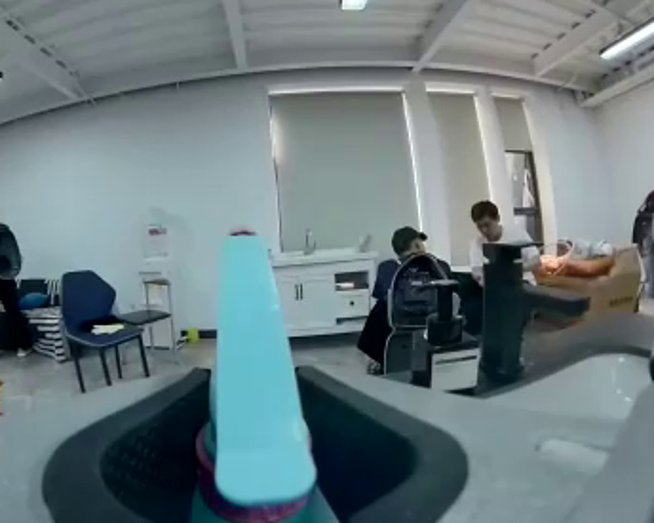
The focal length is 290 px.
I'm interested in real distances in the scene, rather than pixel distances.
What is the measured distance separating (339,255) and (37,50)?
136.87 inches

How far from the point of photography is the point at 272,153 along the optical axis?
9.267 feet

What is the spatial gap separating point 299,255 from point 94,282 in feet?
5.863

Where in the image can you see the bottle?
(259, 379)

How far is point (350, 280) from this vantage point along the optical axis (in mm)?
2501

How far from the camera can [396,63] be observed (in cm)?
284.0

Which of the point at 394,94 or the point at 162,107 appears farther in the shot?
the point at 394,94

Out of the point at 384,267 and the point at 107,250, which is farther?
the point at 107,250

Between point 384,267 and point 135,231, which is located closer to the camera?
point 384,267

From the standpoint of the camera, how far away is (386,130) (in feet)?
10.394

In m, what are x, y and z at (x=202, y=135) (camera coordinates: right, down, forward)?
(-1.271, -1.330, 2.634)

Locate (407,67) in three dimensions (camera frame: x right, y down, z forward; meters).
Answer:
(1.083, -2.292, 3.087)

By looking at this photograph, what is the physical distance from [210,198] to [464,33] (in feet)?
10.855

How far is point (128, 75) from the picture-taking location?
2.232 meters

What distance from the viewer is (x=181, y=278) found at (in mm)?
2632

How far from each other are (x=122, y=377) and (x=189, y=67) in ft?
9.999

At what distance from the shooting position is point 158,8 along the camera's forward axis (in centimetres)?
156.0

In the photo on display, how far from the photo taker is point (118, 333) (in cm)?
145.6
